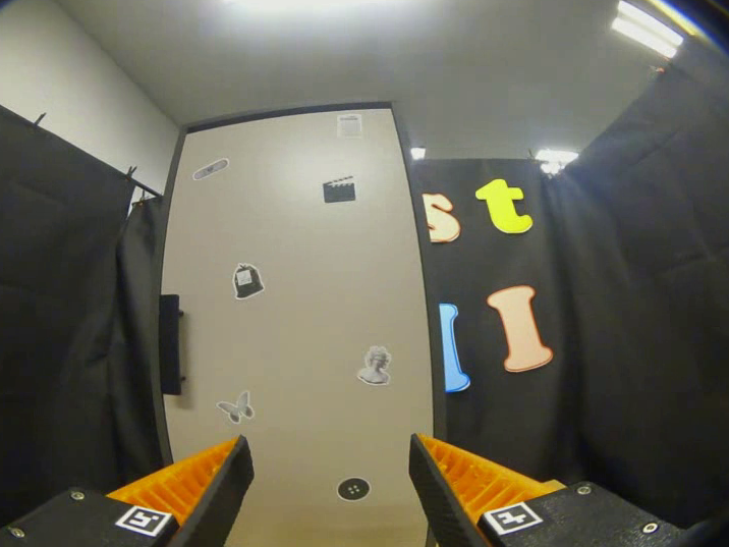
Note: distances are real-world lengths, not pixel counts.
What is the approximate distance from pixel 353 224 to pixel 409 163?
0.138 metres

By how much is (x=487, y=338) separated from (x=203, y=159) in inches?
40.27

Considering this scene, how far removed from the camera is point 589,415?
0.656 metres

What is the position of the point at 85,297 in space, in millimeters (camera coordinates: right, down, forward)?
(-1095, 88, 917)

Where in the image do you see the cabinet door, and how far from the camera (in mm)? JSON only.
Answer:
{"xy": [298, 328], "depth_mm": 387}

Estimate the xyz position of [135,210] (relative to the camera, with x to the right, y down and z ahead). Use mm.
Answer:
(-993, -339, 1140)

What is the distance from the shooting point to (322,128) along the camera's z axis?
0.474 meters

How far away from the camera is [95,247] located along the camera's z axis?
100.2cm

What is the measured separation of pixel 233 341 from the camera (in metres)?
0.381

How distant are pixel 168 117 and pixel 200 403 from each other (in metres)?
2.817

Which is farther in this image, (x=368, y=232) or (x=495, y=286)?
(x=495, y=286)

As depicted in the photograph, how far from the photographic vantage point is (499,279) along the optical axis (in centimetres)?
111.3

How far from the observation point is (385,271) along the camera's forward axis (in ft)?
1.330

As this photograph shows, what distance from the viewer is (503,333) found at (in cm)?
104.3

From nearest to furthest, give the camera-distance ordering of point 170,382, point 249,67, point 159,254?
point 170,382, point 159,254, point 249,67

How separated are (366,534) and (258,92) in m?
2.801

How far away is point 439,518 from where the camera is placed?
87mm

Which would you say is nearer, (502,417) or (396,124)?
(396,124)
